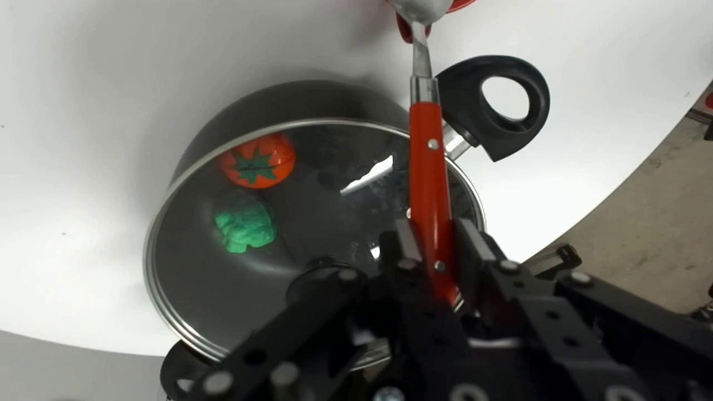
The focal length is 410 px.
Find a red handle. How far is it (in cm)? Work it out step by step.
Location: (429, 196)
Edge pixels: (410, 205), (449, 201)
Apparent size = √((449 − 410)² + (205 − 201)²) = 39 px
Real size ≈ 1.6 cm
Depth = focal length × real size / apparent size = 410 × 1.6 / 39 = 16.8 cm
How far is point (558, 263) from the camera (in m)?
1.78
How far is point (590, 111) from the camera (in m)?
0.39
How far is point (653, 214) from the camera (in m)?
1.86
